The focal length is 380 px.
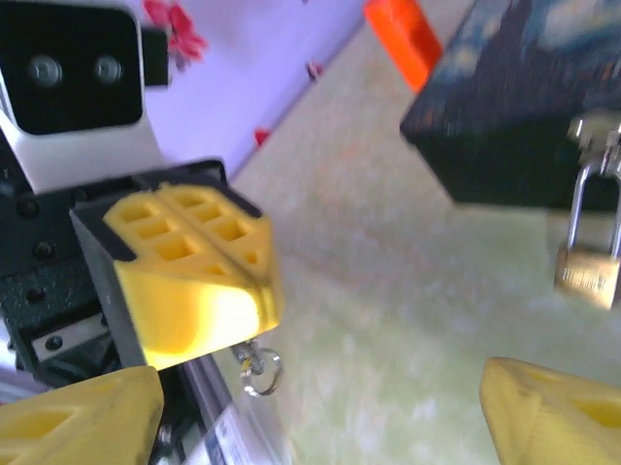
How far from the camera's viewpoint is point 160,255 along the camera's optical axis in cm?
10.6

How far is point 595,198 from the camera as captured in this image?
0.217 metres

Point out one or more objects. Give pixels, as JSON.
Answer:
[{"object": "key", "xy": [257, 364]}]

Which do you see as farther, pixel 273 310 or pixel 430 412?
pixel 430 412

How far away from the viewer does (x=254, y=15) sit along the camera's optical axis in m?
0.686

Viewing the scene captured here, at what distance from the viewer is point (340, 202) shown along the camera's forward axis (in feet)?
1.366

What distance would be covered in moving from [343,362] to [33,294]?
0.213 metres

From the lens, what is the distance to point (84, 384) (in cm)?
8.0

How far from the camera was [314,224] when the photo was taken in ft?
1.389

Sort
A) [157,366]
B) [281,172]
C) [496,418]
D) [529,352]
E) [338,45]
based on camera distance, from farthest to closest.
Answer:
[338,45] → [281,172] → [529,352] → [157,366] → [496,418]

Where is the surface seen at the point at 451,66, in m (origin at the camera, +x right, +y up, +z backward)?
(0.099, 0.120, -0.269)

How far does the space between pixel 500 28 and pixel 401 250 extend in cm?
17.6

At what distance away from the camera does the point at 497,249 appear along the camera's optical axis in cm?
26.0

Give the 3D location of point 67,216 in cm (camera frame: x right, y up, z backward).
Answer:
(-8.7, 0.6, -13.2)

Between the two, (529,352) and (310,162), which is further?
(310,162)

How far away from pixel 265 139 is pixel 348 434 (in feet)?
2.014

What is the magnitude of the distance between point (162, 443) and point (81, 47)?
358 millimetres

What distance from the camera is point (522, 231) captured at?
25.5cm
